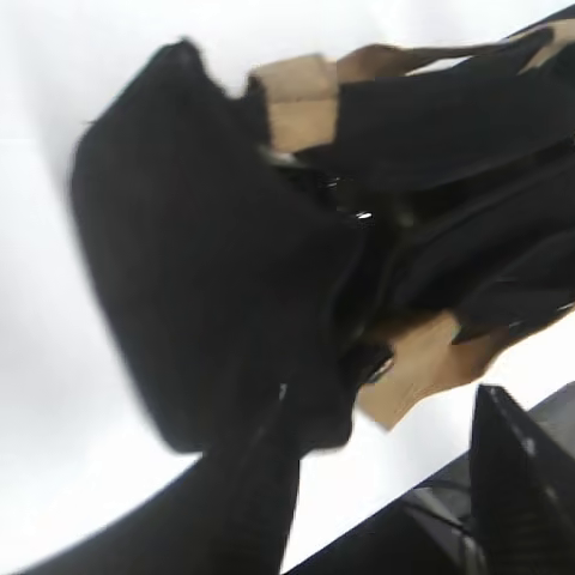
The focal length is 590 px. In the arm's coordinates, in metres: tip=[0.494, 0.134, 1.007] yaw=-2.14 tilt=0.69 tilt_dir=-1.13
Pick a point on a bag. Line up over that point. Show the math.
Bag: pixel (221, 265)
Where the gripper would land: (205, 400)
Offset right in the picture ≈ -0.019 m (measured parallel to the ground, though from here the point appears right of the landing spot)
Offset up in the picture ≈ 0.052 m
Picture right, in the arm's axes = (cos(yaw), sin(yaw)) = (cos(-2.14), sin(-2.14)) = (-0.539, -0.842)
Picture up, in the arm's axes = (-sin(yaw), cos(yaw)) = (0.842, -0.539)
Move = offset right * picture right + offset up * picture up = -0.019 * (-0.539, -0.842) + 0.052 * (0.842, -0.539) = (0.054, -0.012) m
Goal = tip + move = (0.494, 0.134) + (0.054, -0.012) = (0.548, 0.122) m
Length of the move = sqrt(0.054^2 + (-0.012)^2) = 0.055 m
Lined up already (within 0.02 m)? 0.055 >= 0.02, so no
